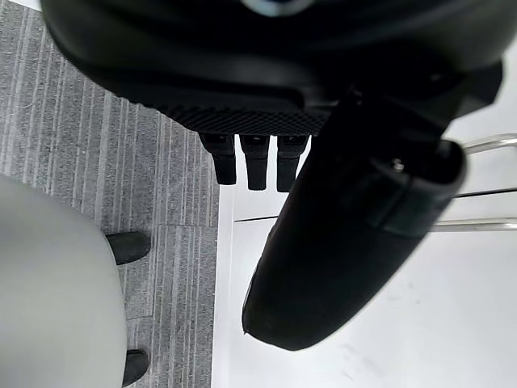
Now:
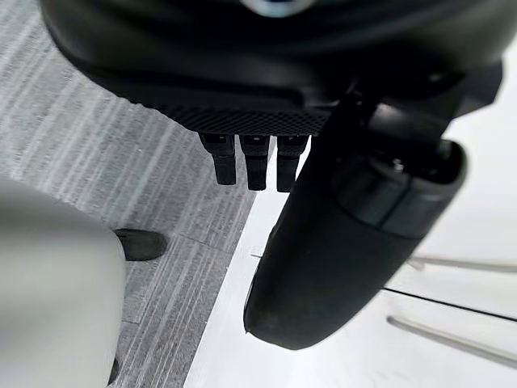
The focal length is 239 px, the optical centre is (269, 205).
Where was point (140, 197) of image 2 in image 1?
[105, 200]
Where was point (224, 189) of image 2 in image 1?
[187, 167]
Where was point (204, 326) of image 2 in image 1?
[213, 298]
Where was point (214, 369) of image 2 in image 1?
[235, 327]
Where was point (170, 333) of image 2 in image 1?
[184, 313]
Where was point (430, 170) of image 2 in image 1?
on the gripper
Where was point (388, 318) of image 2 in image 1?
hidden
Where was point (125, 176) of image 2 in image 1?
[80, 184]
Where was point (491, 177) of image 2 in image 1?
hidden
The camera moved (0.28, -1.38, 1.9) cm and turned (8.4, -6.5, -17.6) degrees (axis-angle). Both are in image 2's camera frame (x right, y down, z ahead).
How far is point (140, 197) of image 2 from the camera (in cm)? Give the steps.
In image 1: (105, 200)
Lens distortion: small
Without the rotation = (105, 200) rotated by (-8.4, 6.5, 17.6) degrees = (146, 192)
Disparity in x = 146 - 140 = 6 px, too small to triangulate
Estimated depth ≈ 58.7 cm
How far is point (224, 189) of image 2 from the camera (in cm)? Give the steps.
In image 1: (187, 167)
Lens distortion: small
Without the rotation = (187, 167) rotated by (-8.4, 6.5, 17.6) degrees = (226, 185)
Disparity in y = 185 - 189 = -4 px, too small to triangulate
Estimated depth ≈ 67.8 cm
